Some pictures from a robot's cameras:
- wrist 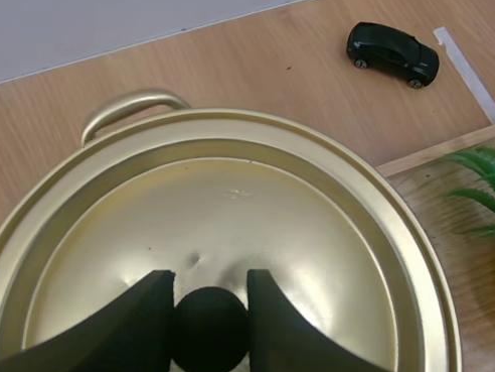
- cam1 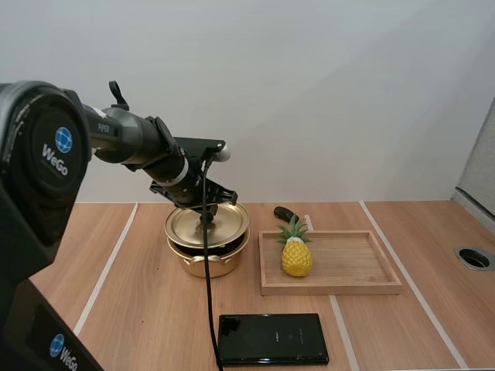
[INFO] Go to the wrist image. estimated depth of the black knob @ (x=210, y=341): 113 millimeters
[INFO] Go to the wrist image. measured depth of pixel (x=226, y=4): 286 millimeters
